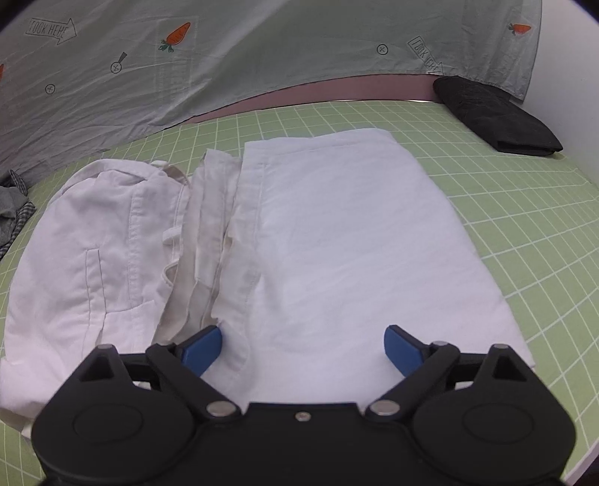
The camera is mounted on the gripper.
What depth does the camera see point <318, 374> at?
About 160 mm

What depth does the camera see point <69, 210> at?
About 191 mm

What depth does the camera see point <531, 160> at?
About 387 mm

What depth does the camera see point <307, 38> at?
About 429 mm

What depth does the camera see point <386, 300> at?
About 195 mm

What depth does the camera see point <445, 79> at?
About 509 mm

